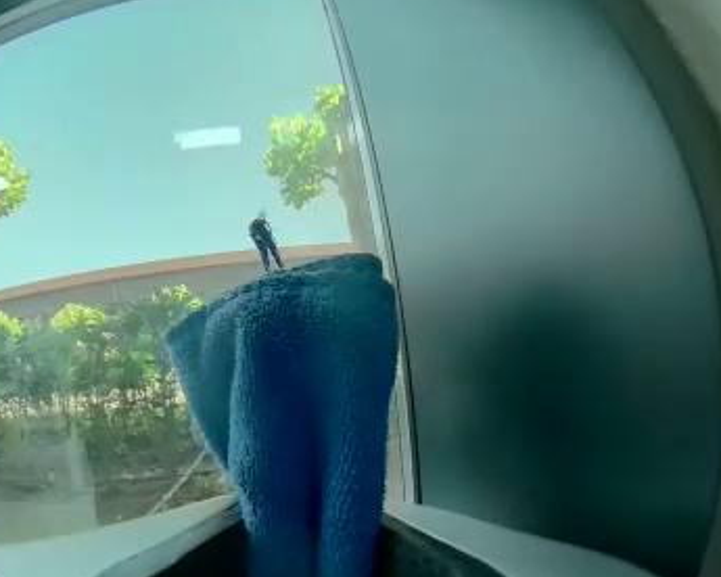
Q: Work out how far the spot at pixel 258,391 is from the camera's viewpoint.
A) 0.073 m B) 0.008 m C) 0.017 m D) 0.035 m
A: A
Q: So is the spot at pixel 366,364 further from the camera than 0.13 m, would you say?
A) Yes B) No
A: B
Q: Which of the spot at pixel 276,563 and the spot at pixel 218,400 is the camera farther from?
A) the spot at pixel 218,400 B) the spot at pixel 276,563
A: A
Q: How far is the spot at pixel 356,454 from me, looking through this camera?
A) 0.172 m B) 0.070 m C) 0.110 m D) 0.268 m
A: B
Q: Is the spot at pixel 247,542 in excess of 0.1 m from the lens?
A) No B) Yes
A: A
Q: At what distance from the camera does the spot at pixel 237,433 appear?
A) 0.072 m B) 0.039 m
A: A
